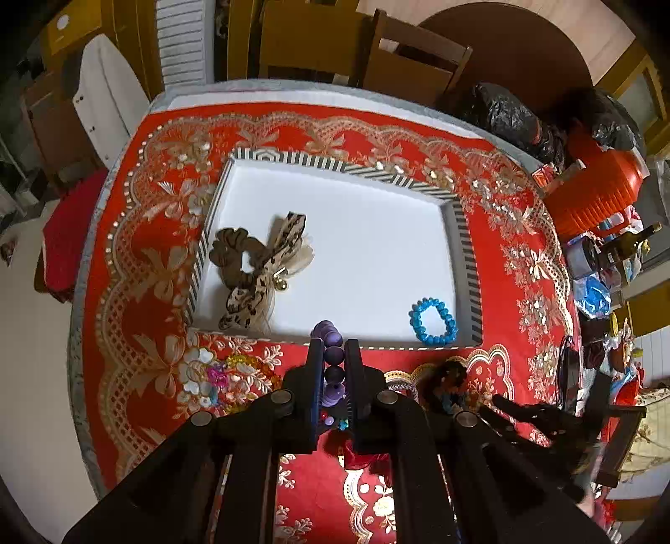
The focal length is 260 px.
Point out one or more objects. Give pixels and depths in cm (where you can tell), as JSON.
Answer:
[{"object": "ornate red cloth", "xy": [494, 209], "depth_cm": 42.7}, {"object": "table", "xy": [125, 258], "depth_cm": 23.7}, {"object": "wine bottle", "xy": [627, 242]}]

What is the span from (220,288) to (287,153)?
186 mm

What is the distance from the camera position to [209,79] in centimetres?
72.9

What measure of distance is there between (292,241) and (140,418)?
0.861ft

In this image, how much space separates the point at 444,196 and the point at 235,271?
1.024 ft

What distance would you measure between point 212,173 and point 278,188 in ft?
0.322

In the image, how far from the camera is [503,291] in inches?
14.21

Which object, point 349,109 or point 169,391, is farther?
point 349,109

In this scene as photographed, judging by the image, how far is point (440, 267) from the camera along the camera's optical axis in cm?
33.6

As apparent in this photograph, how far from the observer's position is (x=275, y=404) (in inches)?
2.93

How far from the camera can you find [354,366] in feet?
0.317

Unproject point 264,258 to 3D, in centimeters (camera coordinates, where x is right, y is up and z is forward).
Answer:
(-7.4, 2.3, 25.9)

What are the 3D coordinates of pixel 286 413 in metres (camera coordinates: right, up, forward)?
(-0.016, -0.042, 0.073)

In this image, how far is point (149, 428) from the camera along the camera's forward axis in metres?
0.187

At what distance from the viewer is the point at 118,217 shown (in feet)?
0.810

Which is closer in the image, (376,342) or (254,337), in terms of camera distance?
(254,337)

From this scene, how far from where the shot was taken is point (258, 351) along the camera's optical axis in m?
0.249

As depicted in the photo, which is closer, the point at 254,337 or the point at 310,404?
the point at 310,404
